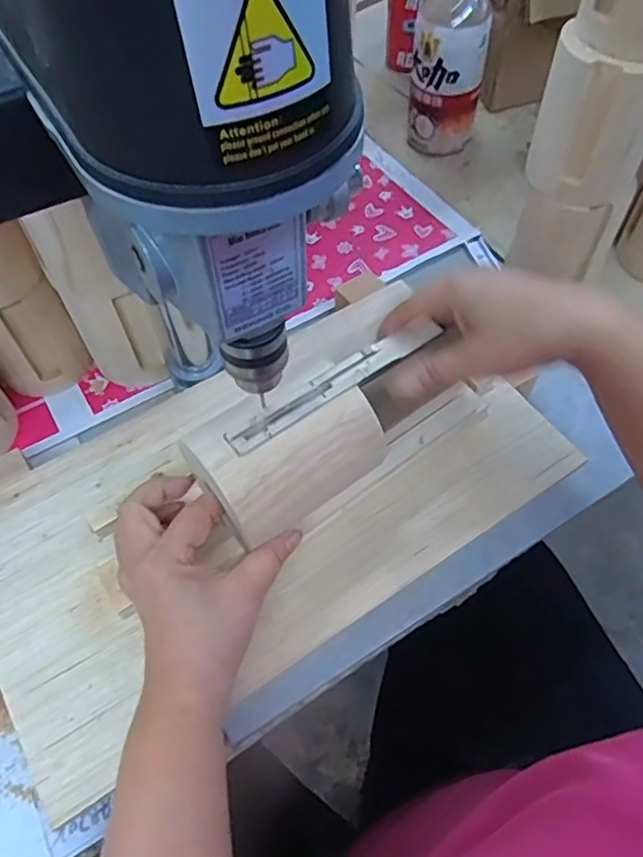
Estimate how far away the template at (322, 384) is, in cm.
36.3
